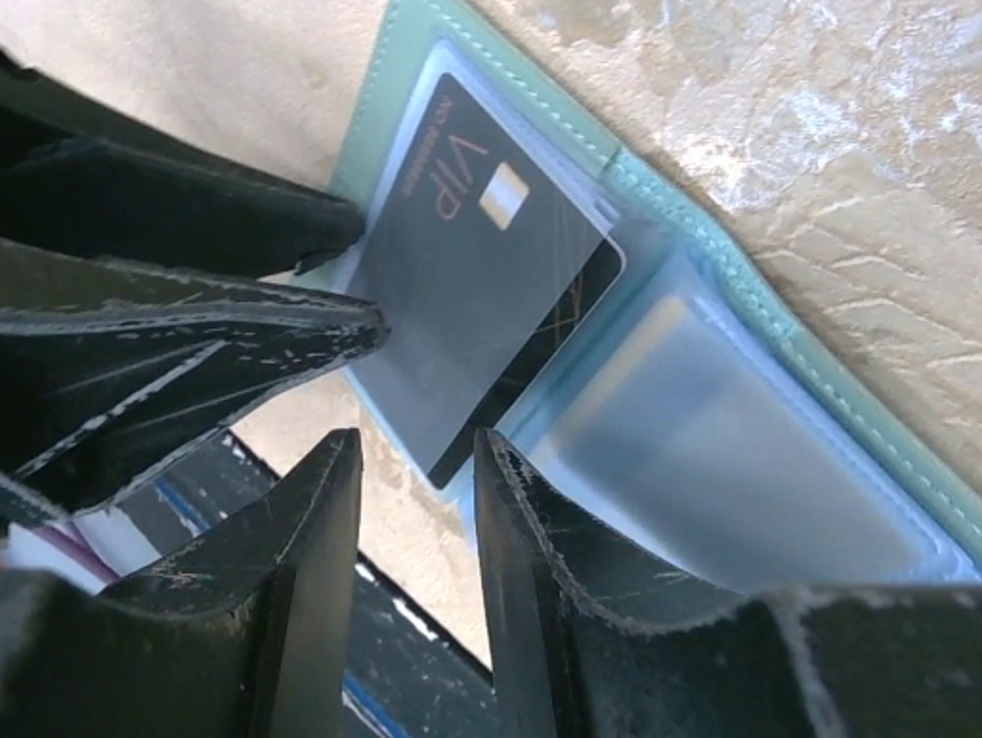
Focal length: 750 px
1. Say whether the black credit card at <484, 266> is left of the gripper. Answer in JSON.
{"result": false}
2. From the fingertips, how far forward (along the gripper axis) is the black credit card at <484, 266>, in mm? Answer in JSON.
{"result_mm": 35}
